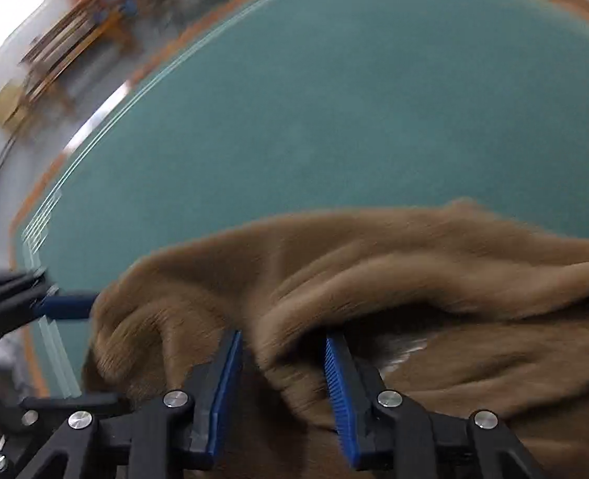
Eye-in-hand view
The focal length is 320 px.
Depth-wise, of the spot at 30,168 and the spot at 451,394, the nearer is the spot at 451,394.
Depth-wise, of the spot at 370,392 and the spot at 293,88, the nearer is the spot at 370,392.
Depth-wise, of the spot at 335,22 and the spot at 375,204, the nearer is the spot at 375,204.
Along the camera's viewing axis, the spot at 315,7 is 34 cm out.
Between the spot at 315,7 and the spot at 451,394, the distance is 43 cm.
